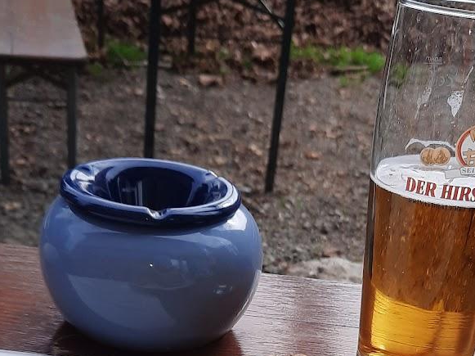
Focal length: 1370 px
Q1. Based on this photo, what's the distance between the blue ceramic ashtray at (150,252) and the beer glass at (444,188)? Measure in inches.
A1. ~5.6 in

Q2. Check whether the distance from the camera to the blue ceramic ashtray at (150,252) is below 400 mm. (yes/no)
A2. no

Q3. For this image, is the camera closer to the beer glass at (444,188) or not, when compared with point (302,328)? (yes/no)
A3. yes

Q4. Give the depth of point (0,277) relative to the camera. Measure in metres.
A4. ~0.738 m

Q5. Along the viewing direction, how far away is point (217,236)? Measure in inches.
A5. ~25.8 in

